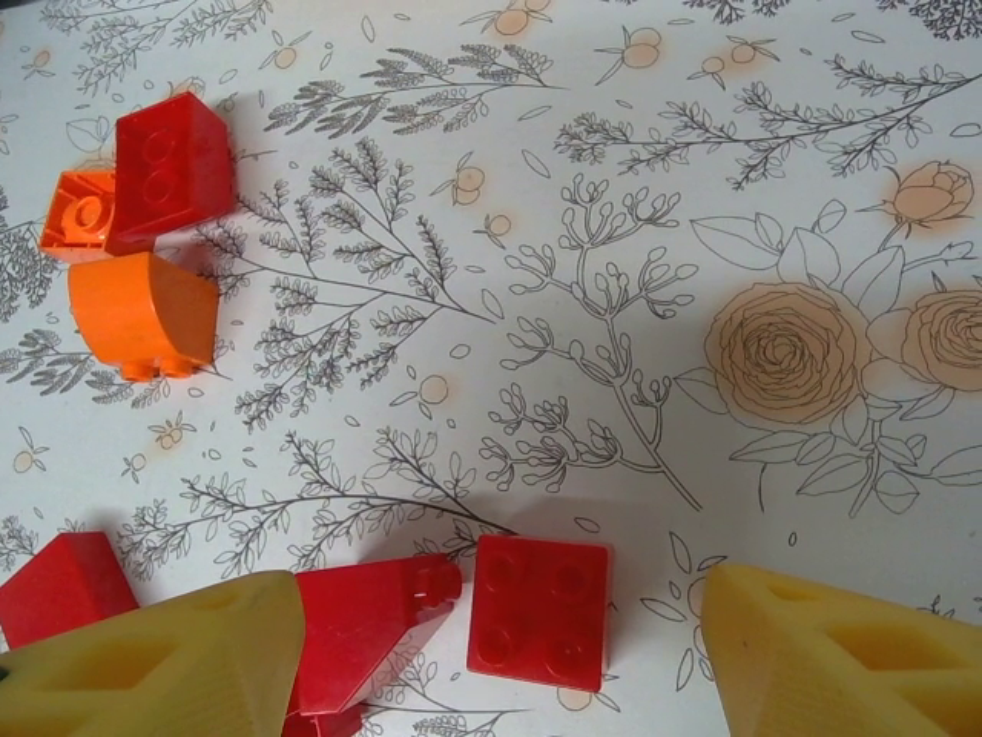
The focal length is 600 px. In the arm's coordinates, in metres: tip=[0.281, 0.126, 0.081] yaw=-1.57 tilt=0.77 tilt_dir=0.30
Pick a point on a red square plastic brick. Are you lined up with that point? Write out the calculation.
Red square plastic brick: pixel (540, 590)
Spot straight below the gripper: (559, 579)
Offset right in the picture ≈ -0.005 m
Offset up in the picture ≈ -0.002 m
Picture right, in the arm's axes = (cos(yaw), sin(yaw)) = (cos(-1.57), sin(-1.57)) = (0.001, -1.000)
Picture up, in the arm's axes = (-sin(yaw), cos(yaw)) = (1.000, 0.001)
Move = offset right · picture right + offset up · picture up = -0.005 · (0.001, -1.000) + (-0.002) · (1.000, 0.001) = (-0.002, 0.005) m
Goal = tip + move = (0.281, 0.126) + (-0.002, 0.005) = (0.279, 0.131) m
Distance to move = √((-0.002)² + 0.005²) = 0.005 m
Lined up (within 0.02 m)? 0.005 < 0.02, so yes
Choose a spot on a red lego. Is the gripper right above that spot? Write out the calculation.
Red lego: pixel (175, 175)
Spot straight below the gripper: (559, 579)
Offset right in the picture ≈ -0.122 m
Offset up in the picture ≈ 0.127 m
Picture right, in the arm's axes = (cos(yaw), sin(yaw)) = (cos(-1.57), sin(-1.57)) = (0.001, -1.000)
Picture up, in the arm's axes = (-sin(yaw), cos(yaw)) = (1.000, 0.001)
Move = offset right · picture right + offset up · picture up = -0.122 · (0.001, -1.000) + 0.127 · (1.000, 0.001) = (0.127, 0.122) m
Goal = tip + move = (0.281, 0.126) + (0.127, 0.122) = (0.408, 0.248) m
Distance to move = √(0.127² + 0.122²) = 0.176 m
Lined up (within 0.02 m)? 0.176 ≥ 0.02, so no
